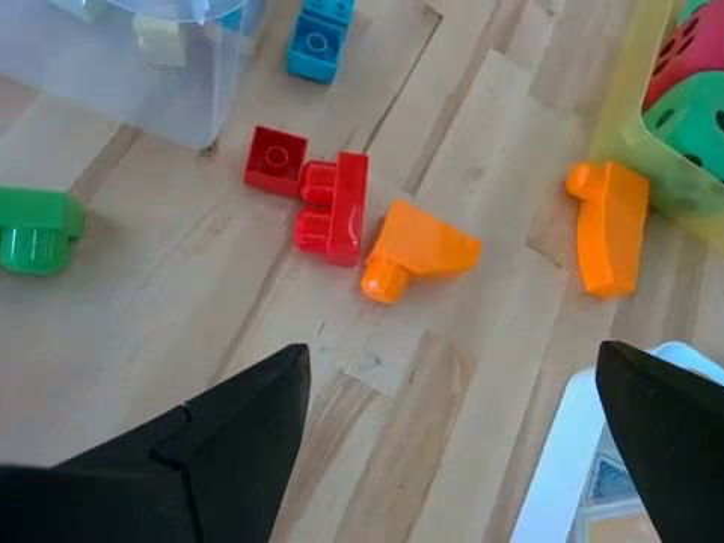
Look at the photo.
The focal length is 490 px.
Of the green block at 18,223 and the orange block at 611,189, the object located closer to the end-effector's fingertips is the green block.
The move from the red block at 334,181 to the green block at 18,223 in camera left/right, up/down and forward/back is 14cm left, 3cm down and 6cm back.
